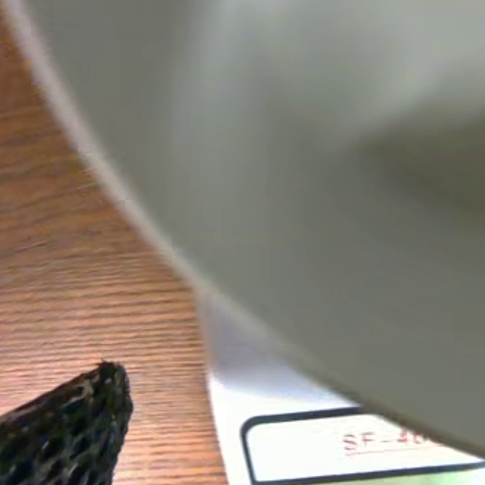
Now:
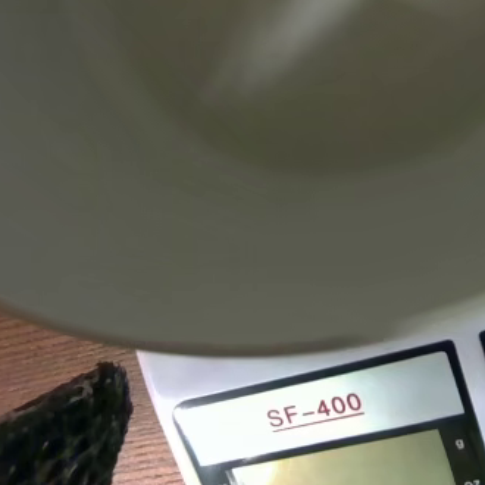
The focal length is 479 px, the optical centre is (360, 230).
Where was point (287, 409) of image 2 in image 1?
[364, 435]
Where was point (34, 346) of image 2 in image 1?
[47, 323]
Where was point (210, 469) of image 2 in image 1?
out of view
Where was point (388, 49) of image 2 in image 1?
out of view
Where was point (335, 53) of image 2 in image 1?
out of view
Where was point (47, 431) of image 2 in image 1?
on the gripper
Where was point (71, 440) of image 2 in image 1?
on the gripper
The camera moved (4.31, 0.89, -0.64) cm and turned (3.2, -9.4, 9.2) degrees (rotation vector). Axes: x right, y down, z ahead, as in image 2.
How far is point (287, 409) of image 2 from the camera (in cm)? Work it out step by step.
In image 1: (364, 435)
Lens distortion: small
With the camera's turn undone = (364, 435) rotated by (-3.2, 9.4, -9.2) degrees = (481, 462)
Disparity in x = 481 - 287 = 194 px
Pixels from centre = 481 - 360 = 121 px
Depth = (focal length · move right - pixels from centre · move ahead) / disparity = (479 · 4.31 - 121 · (-0.64)) / 194 = (2064.49 - (-77.44)) / 194 = 2141.93 / 194 = 11.0 cm
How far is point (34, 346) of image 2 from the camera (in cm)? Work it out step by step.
In image 1: (47, 323)
Lens distortion: small
With the camera's turn undone = (47, 323) rotated by (-3.2, 9.4, -9.2) degrees = (164, 382)
Disparity in x = 164 - 34 = 130 px
Pixels from centre = 164 - 360 = -196 px
Depth = (focal length · move right - pixels from centre · move ahead) / disparity = (479 · 4.31 - (-196) · (-0.64)) / 130 = (2064.49 - 125.44) / 130 = 1939.05 / 130 = 14.9 cm
